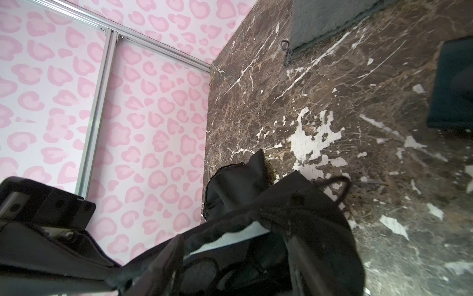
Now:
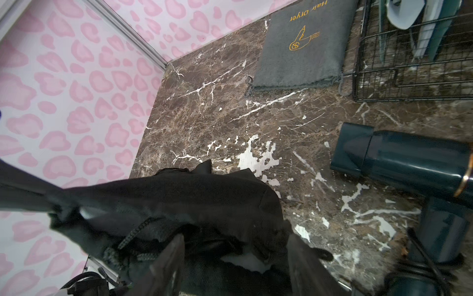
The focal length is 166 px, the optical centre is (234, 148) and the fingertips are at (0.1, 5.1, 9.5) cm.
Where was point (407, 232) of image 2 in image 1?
out of view
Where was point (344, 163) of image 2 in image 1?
[459, 112]
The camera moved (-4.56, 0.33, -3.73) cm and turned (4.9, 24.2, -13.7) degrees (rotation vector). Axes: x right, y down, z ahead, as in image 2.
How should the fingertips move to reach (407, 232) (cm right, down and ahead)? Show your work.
Match in image 1: out of view, so can't triangulate
Depth ≈ 19.3 cm
Right of the camera ≈ 20.2 cm
Down from the camera ≈ 9.2 cm
From the fingertips = (right, down, depth) − fingertips = (20.2, 9.2, 19.3) − (0.1, 5.1, 9.5) = (20.1, 4.1, 9.8) cm
Is that point where the fingertips would close? no
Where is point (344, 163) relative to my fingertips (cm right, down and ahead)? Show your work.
Match in image 1: (459, 112)
Lens distortion: small
With the camera's turn undone = (459, 112) rotated by (-4.9, -24.2, 13.7) degrees = (327, 166)
Shift in x = 327 − 344 = -17 px
Pixels from centre = 327 − 234 = 93 px
Depth = (focal length × move right − pixels from centre × move ahead) ÷ shift = (166 × (-4.56) − 93 × (-3.73)) ÷ (-17) = (-756.96 − (-346.89)) ÷ (-17) = -410.07 ÷ (-17) = 24.1 cm
Right of the camera = (x − centre x) × depth ÷ focal length = (344 − 234) × 24.1 ÷ 166 = 16.0 cm
Down from the camera = (y − centre y) × depth ÷ focal length = (163 − 148) × 24.1 ÷ 166 = 2.2 cm
From the fingertips = (right, down, depth) − fingertips = (16.0, 2.2, 24.1) − (0.1, 5.1, 9.5) = (15.9, -2.9, 14.6) cm
Is that point where the fingertips would close? no
